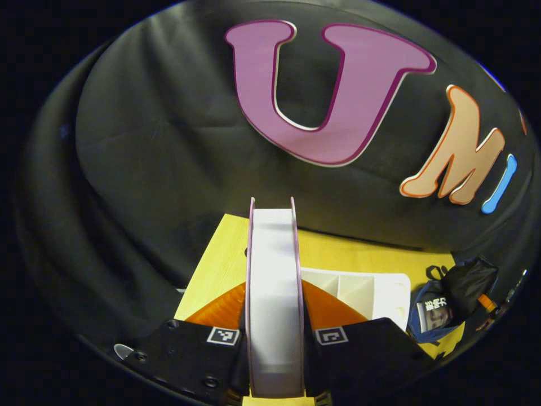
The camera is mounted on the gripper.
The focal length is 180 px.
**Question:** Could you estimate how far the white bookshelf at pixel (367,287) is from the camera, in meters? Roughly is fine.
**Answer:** 0.29

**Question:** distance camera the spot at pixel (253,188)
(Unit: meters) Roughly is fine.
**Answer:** 0.45

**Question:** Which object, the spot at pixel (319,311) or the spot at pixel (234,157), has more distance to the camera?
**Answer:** spot at pixel (234,157)

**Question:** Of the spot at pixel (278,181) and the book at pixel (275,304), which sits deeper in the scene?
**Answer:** spot at pixel (278,181)

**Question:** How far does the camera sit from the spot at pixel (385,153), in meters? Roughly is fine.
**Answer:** 0.27

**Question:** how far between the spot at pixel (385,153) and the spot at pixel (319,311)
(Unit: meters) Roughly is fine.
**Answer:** 0.32

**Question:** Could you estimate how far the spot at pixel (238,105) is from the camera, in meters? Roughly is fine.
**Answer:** 0.29

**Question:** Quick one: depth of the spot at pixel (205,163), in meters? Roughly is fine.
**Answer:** 0.40

